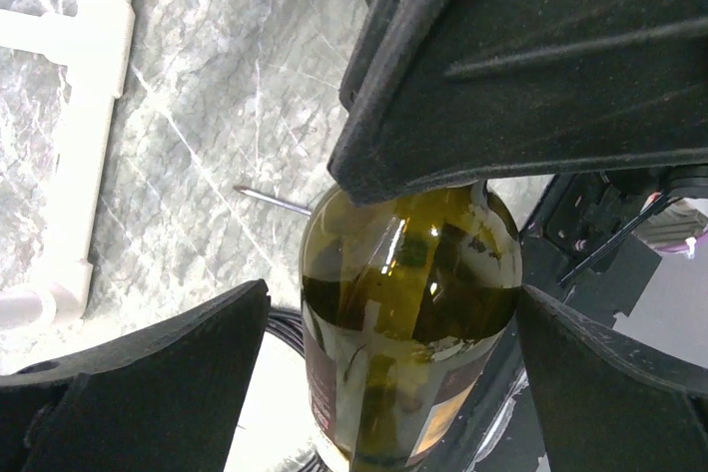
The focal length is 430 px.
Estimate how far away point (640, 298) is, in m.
0.393
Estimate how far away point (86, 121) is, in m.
0.305
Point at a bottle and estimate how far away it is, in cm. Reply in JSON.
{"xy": [410, 259], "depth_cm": 11.4}
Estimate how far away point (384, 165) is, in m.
0.085
